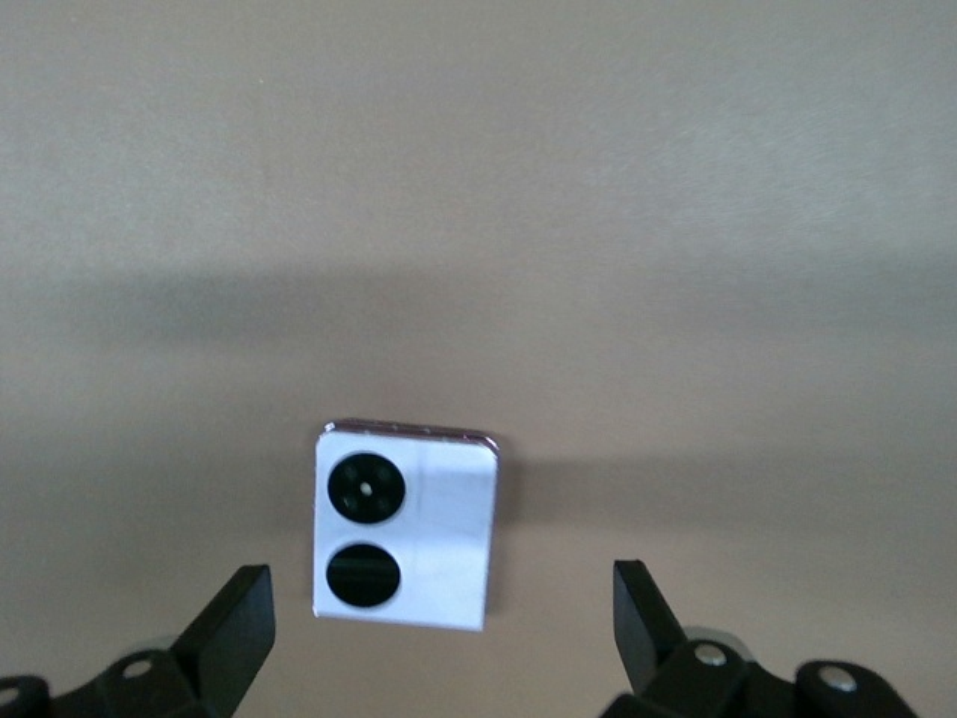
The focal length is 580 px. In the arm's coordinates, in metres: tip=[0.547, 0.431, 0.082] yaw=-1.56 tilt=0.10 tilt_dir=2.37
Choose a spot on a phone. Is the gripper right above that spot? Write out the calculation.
Phone: at (407, 524)
Going straight down, the gripper lands at: (464, 484)
Error right in the picture ≈ -0.023 m
Error up in the picture ≈ -0.017 m
Picture right, in the arm's axes = (cos(yaw), sin(yaw)) = (cos(-1.56), sin(-1.56)) = (0.011, -1.000)
Picture up, in the arm's axes = (-sin(yaw), cos(yaw)) = (1.000, 0.011)
Move = error right × picture right + error up × picture up = -0.023 × (0.011, -1.000) + (-0.017) × (1.000, 0.011) = (-0.017, 0.023) m
Goal = tip + move = (0.547, 0.431) + (-0.017, 0.023) = (0.530, 0.454) m
Distance to move = √((-0.017)² + 0.023²) = 0.029 m
Lined up (within 0.02 m)? 0.029 ≥ 0.02, so no
